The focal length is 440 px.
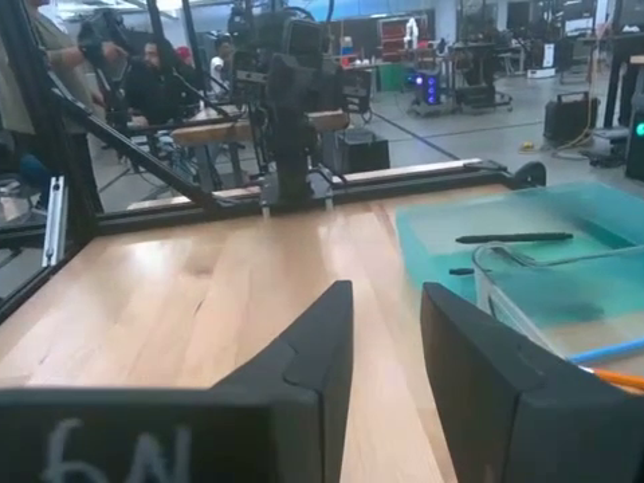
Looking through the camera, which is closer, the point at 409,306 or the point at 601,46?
the point at 409,306

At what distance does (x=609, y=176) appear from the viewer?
3294mm

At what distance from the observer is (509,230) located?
0.539 meters

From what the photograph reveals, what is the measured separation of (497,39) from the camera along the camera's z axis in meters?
4.874

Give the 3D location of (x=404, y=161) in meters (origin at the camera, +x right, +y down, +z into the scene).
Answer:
(0.740, -0.712, 3.848)

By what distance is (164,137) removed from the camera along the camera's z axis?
81.16 inches

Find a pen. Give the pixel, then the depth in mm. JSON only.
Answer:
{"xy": [515, 239], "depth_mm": 522}

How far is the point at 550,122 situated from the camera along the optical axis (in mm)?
4244

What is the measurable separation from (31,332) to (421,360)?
41.6cm

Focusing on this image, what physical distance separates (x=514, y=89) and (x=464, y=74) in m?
0.638

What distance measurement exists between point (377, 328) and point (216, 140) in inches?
67.26

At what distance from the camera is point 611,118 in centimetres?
383.5

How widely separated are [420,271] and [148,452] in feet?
1.410

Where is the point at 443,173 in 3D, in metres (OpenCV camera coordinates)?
(0.228, -0.127, 0.804)

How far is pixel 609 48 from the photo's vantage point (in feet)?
11.653

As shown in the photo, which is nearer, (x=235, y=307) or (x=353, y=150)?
(x=235, y=307)

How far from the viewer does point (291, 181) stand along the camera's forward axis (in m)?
0.736

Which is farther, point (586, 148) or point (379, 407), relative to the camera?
point (586, 148)
